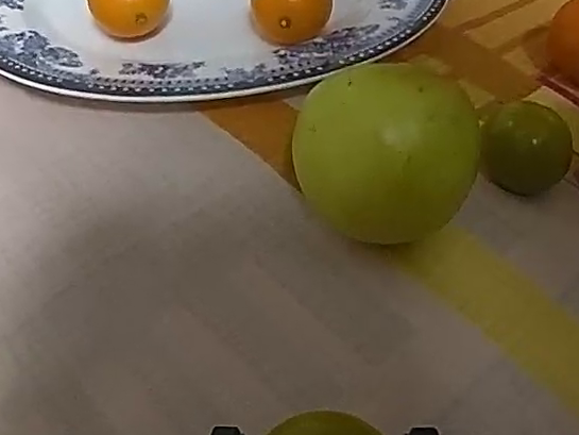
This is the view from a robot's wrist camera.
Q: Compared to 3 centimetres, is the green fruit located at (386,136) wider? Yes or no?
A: Yes
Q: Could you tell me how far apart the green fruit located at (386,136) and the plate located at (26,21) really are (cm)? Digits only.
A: 17.8
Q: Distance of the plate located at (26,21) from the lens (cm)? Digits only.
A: 23.7
